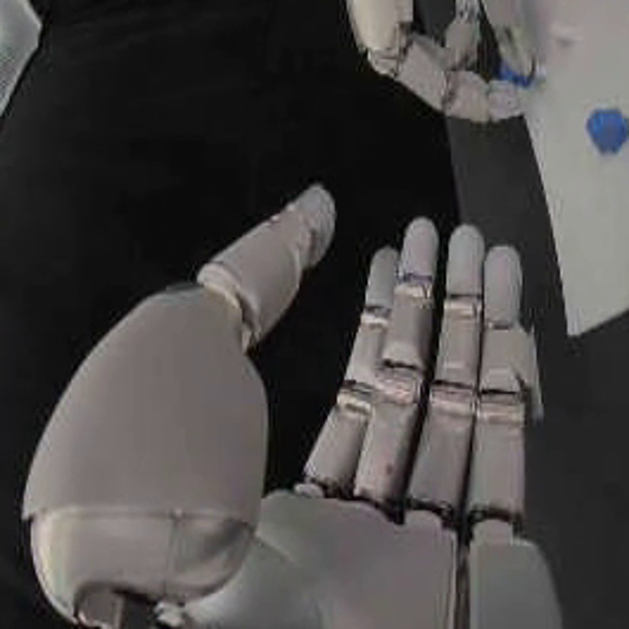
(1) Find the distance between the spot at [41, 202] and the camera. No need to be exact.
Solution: 82 cm
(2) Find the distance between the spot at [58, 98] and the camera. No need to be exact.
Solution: 95 cm
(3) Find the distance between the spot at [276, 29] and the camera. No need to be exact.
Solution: 88 cm
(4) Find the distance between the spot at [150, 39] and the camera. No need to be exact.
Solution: 99 cm
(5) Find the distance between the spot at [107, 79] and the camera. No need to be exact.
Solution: 95 cm
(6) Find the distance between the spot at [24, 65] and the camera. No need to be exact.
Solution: 101 cm
